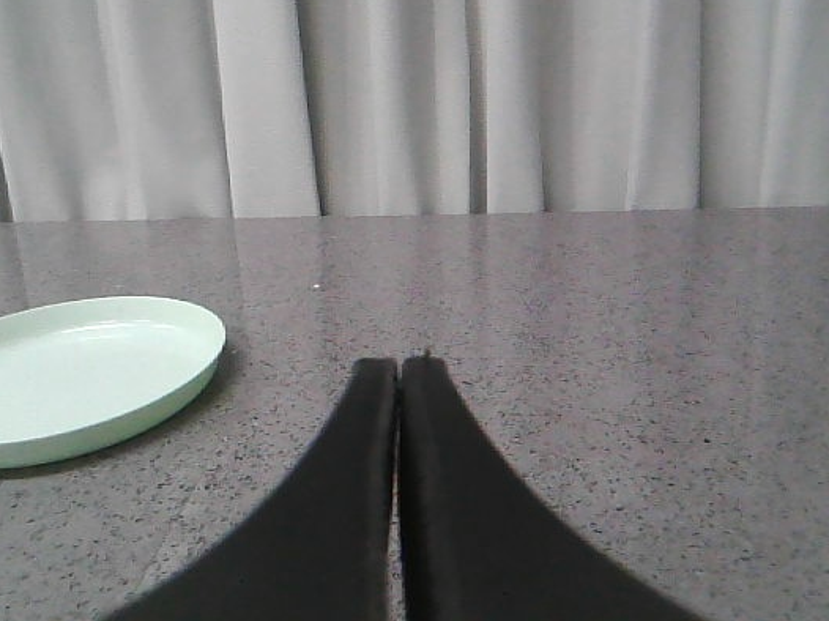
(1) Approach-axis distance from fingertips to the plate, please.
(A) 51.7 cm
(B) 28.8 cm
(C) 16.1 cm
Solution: (B)
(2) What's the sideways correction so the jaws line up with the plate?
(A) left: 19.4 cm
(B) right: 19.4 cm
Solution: (A)
